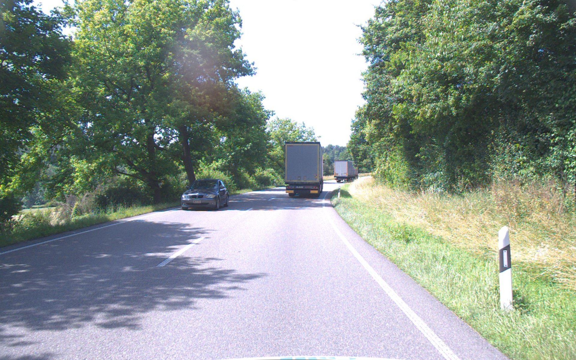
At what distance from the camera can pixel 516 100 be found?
13001mm

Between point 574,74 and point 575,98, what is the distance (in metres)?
0.77

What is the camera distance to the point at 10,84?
42.9ft

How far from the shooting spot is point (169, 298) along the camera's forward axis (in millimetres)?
6228

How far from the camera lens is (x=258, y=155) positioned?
55606mm

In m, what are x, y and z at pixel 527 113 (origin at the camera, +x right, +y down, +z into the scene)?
(6.84, -1.75, 14.11)

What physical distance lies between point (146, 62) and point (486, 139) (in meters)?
16.1

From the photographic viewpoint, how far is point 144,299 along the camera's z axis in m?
6.19

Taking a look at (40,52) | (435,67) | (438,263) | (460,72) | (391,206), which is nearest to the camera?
(438,263)

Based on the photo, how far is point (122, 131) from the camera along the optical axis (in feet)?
91.4

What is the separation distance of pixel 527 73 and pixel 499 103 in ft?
9.89

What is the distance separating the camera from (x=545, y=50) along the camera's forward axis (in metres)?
11.7

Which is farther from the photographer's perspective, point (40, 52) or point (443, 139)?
point (443, 139)

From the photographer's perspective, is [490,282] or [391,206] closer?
[490,282]

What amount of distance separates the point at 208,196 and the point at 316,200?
1031 centimetres

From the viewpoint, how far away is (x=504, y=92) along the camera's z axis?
13.2 meters

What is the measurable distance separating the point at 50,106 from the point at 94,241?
617cm

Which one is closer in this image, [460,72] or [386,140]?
[460,72]

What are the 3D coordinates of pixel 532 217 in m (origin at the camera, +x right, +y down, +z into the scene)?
(5.14, 0.83, 10.40)

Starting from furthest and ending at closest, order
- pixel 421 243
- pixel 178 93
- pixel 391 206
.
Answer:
pixel 178 93 > pixel 391 206 > pixel 421 243

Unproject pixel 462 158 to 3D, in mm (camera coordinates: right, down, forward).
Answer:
(6639, -706, 18949)

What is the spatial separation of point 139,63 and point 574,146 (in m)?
19.5

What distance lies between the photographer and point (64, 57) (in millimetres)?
14366
